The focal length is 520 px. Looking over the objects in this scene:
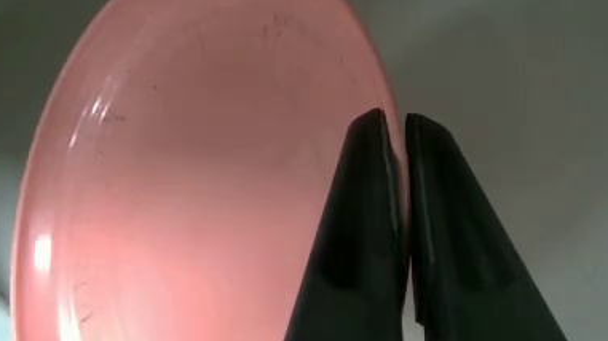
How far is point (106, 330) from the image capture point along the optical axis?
0.641ft

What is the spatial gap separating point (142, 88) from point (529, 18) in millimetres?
305

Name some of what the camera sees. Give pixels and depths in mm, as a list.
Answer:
- plate (184, 161): 187 mm

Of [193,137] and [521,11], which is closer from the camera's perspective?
[193,137]

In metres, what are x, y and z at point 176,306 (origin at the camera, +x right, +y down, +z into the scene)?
(-0.043, 0.047, 0.186)

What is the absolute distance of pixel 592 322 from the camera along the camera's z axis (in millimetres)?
204

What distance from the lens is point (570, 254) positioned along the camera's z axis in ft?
0.750

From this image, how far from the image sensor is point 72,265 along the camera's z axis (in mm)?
204

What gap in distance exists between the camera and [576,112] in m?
0.291

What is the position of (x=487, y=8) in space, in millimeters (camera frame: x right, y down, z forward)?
(148, -130, 397)

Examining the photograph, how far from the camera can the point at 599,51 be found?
32.6 cm

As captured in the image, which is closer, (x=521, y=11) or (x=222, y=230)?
(x=222, y=230)

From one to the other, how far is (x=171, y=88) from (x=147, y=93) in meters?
0.011

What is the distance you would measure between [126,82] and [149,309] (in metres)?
0.083

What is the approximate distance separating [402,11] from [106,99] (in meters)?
0.291

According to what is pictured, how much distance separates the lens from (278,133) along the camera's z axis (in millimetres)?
161

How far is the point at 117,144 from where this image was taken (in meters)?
0.200
